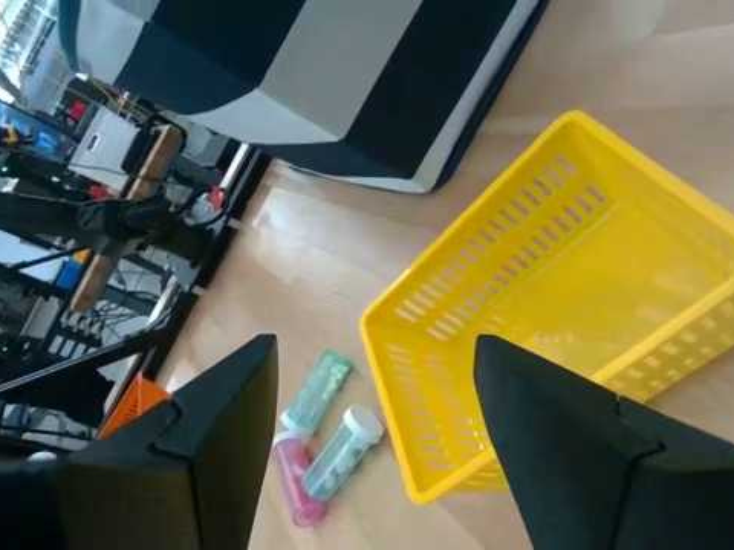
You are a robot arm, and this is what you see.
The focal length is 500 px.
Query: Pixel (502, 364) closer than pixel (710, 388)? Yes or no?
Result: yes
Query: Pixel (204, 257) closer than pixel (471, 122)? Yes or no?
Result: no
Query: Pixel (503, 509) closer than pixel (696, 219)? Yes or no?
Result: no
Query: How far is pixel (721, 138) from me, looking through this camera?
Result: 23.3 centimeters
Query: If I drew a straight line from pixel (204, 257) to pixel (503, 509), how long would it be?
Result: 55.2 centimeters
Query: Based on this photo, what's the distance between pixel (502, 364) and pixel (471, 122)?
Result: 30.4 centimeters
